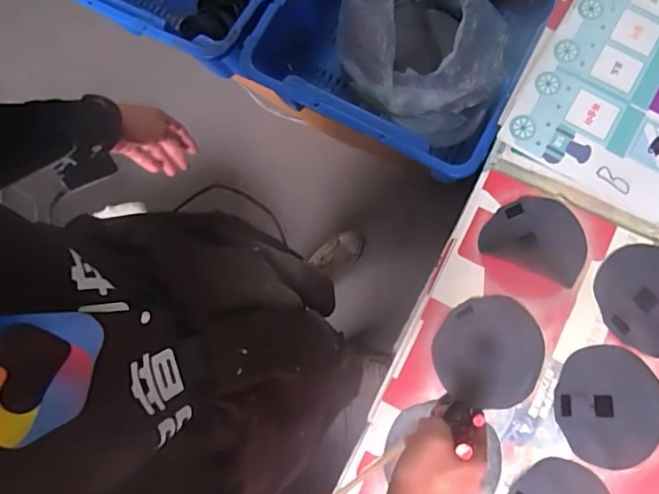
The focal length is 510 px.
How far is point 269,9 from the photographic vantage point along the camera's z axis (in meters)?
0.848

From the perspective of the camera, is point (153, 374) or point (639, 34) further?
point (639, 34)

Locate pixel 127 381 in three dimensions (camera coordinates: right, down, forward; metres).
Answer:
(-0.113, 0.076, 0.332)

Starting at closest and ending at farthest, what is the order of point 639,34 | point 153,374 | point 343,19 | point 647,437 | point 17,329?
point 17,329 → point 153,374 → point 647,437 → point 639,34 → point 343,19

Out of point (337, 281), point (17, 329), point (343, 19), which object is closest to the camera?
point (17, 329)

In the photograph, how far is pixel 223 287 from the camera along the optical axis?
1.635 ft

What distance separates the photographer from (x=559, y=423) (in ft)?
2.163

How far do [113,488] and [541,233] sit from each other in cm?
59.4

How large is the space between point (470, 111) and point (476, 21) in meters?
0.153

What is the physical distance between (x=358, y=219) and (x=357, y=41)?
83.6cm

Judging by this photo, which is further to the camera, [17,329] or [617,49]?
[617,49]

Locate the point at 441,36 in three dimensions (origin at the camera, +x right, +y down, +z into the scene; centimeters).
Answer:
(22.1, -41.0, 92.4)

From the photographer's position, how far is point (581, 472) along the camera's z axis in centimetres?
64.3

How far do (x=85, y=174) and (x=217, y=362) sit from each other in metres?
0.346

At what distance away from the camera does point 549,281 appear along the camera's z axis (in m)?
0.684

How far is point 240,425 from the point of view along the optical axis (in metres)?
0.463

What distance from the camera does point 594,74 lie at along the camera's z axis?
0.713m

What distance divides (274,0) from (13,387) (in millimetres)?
751

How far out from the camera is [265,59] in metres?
1.034

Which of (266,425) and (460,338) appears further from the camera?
(460,338)

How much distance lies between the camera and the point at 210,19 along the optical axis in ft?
2.910

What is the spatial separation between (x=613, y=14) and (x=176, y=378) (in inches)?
31.58

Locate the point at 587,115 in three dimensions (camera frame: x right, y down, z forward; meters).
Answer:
(0.397, -0.201, 0.704)
